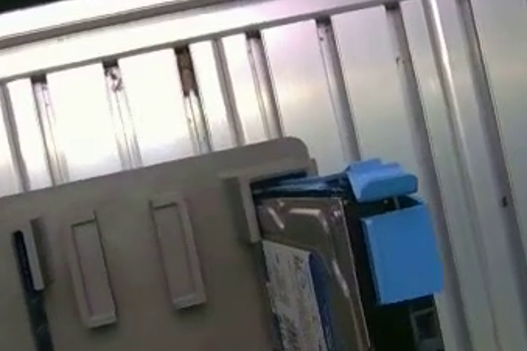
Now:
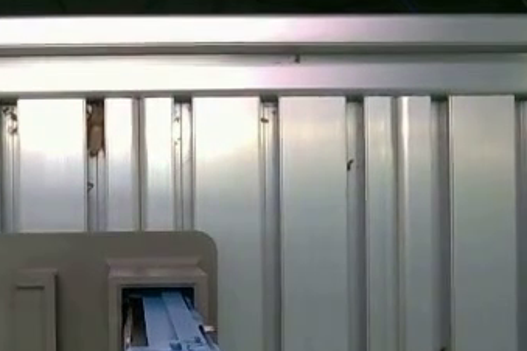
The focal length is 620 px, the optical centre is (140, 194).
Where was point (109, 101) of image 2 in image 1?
[193, 46]
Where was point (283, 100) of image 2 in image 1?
[334, 17]
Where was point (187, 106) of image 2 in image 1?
[255, 39]
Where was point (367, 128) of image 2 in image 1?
[407, 27]
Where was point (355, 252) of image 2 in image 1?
[417, 131]
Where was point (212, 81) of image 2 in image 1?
[273, 13]
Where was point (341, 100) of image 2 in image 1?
[381, 8]
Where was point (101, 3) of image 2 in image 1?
hidden
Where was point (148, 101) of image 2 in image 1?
[225, 40]
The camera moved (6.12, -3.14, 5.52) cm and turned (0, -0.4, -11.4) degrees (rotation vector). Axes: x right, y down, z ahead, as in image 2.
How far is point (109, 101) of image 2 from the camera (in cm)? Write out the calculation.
Same point in image 1: (193, 46)
Lens distortion: small
Without the rotation = (193, 46) rotated by (0, 0.4, 11.4) degrees = (226, 60)
Parallax in x = 226 - 109 = 117 px
Pixels from centre = 226 - 140 = 86 px
Depth = (focal length · move right - pixels from centre · move ahead) / parallax = (620 · 6.12 - 86 · 5.52) / 117 = (3794.4 - 474.72) / 117 = 3319.68 / 117 = 28.4 cm
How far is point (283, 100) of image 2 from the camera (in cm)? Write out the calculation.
Same point in image 1: (334, 17)
Lens distortion: small
Without the rotation = (334, 17) rotated by (0, 0.4, 11.4) degrees = (370, 59)
Parallax in x = 370 - 283 = 87 px
Pixels from centre = 370 - 140 = 230 px
Depth = (focal length · move right - pixels from centre · move ahead) / parallax = (620 · 6.12 - 230 · 5.52) / 87 = (3794.4 - 1269.6) / 87 = 2524.8 / 87 = 29.0 cm
